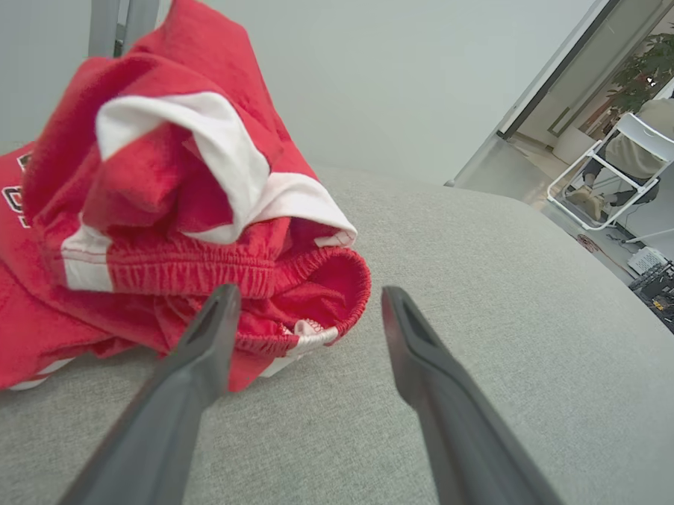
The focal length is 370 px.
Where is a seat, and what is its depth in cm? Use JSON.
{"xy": [630, 127], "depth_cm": 226.0}
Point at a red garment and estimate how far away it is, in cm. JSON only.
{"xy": [169, 204], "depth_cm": 12.4}
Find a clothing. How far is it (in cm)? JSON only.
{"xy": [666, 114], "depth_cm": 219.7}
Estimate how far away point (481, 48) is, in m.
0.807
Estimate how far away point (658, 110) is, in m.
2.237
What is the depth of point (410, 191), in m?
0.526
